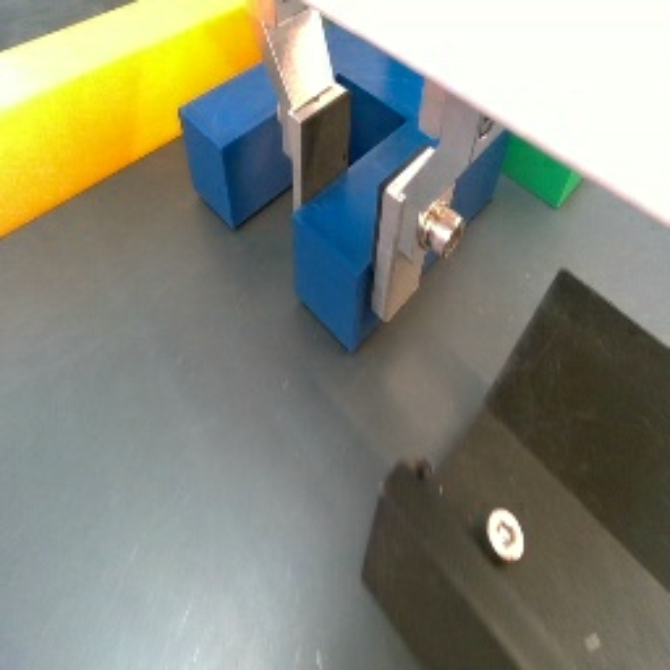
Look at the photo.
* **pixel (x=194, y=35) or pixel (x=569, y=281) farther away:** pixel (x=194, y=35)
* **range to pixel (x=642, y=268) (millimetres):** 175
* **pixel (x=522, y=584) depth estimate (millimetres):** 108
